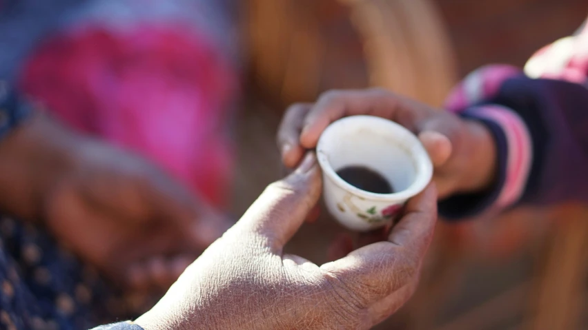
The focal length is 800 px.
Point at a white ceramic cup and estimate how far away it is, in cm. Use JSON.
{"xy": [376, 157], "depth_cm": 43.8}
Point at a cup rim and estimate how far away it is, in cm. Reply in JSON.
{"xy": [375, 196], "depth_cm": 39.4}
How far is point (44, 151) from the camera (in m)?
0.57
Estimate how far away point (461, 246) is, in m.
0.60
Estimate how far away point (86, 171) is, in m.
0.57
